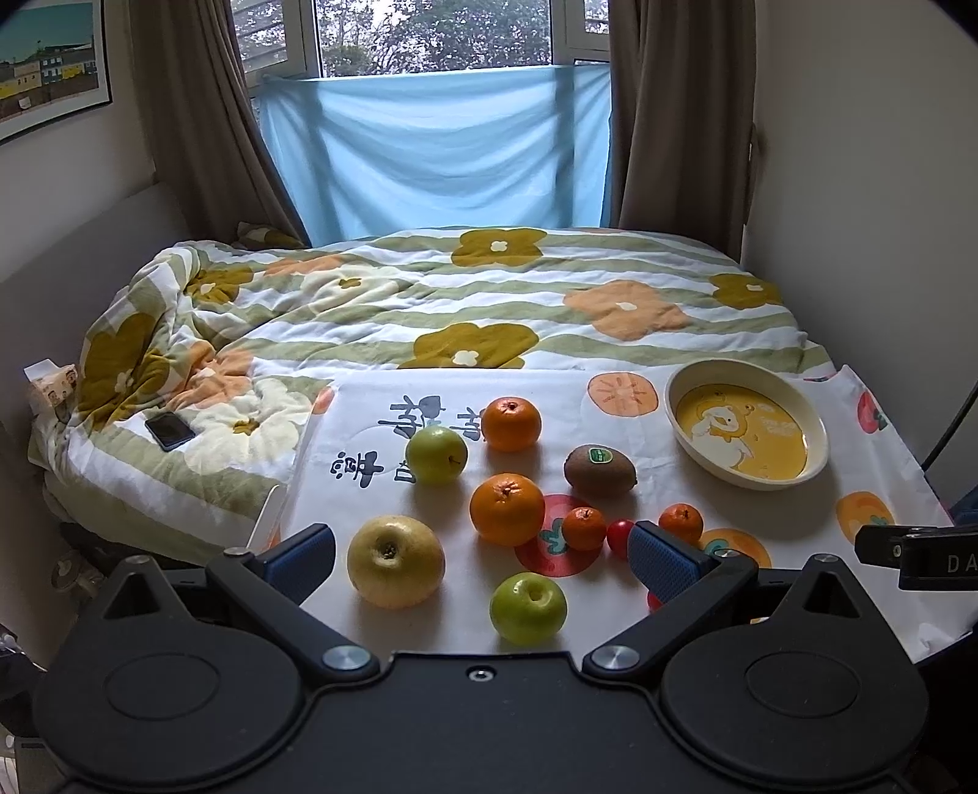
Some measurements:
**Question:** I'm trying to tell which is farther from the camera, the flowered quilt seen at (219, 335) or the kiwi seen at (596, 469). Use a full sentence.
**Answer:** Measured from the camera, the farther of the flowered quilt seen at (219, 335) and the kiwi seen at (596, 469) is the flowered quilt.

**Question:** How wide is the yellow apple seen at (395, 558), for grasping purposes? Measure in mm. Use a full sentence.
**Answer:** The physical width of the yellow apple seen at (395, 558) comes out to 70 millimeters.

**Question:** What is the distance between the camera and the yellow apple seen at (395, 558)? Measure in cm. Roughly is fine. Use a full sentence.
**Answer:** The yellow apple seen at (395, 558) has a depth from the camera of 30 centimeters.

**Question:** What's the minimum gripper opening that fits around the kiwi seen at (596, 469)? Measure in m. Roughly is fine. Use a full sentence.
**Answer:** The true width of the kiwi seen at (596, 469) is 0.04 meters.

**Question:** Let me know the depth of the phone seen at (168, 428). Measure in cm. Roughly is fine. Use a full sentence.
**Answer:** The phone seen at (168, 428) is at a depth of 77 centimeters.

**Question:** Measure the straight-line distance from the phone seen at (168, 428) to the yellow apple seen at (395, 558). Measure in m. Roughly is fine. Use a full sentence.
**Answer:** The vector from the phone seen at (168, 428) to the yellow apple seen at (395, 558) has a length of 0.75 meters.

